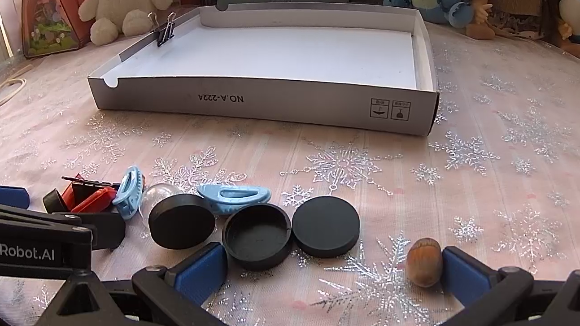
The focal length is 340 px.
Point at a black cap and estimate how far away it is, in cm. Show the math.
Location: (325, 224)
Edges: (292, 226), (359, 226)
Apparent size = 359 − 292 = 67 px
True size ≈ 3.3 cm
Depth = focal length × true size / apparent size = 340 × 3.3 / 67 = 16.7 cm
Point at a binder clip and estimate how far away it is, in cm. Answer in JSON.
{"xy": [163, 34], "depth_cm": 34.4}
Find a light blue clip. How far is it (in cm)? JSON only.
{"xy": [226, 200], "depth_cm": 16.7}
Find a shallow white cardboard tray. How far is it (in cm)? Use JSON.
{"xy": [355, 66], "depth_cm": 31.2}
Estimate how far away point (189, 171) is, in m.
0.20
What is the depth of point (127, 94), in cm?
24.4
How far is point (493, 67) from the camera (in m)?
0.34
